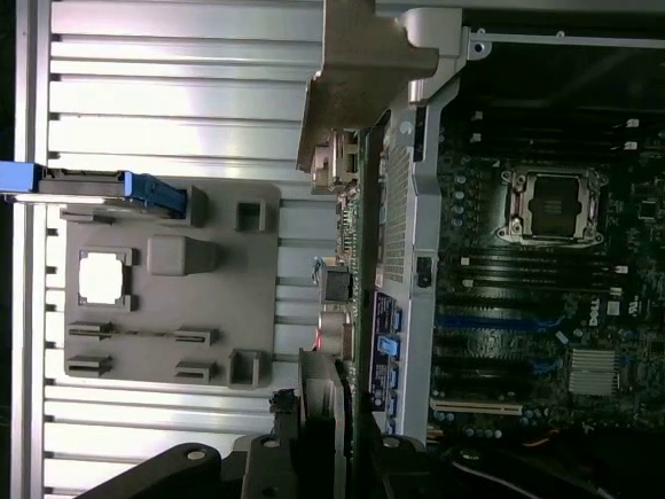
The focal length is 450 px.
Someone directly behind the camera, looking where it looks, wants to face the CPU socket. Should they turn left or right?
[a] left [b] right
b
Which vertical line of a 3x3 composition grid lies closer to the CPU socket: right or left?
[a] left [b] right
b
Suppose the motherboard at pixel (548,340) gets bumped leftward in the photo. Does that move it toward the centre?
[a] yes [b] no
a
